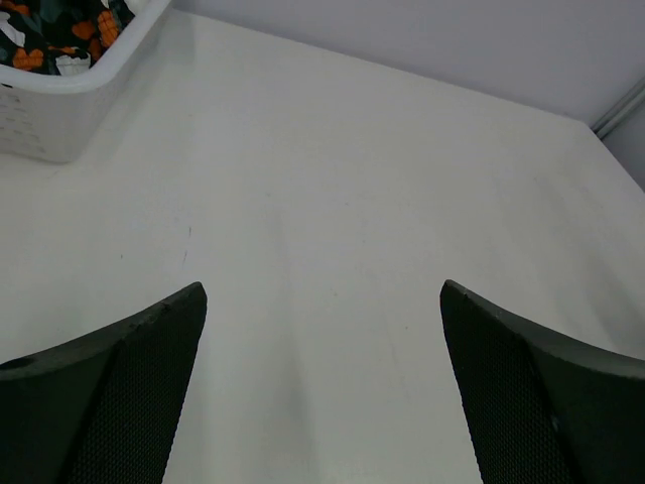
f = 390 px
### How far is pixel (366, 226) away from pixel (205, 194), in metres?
0.153 metres

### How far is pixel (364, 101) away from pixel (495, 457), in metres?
0.493 metres

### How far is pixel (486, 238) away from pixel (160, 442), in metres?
0.406 metres

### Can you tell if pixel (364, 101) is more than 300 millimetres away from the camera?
yes

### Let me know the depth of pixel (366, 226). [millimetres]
382 millimetres

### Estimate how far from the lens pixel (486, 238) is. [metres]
0.438 metres

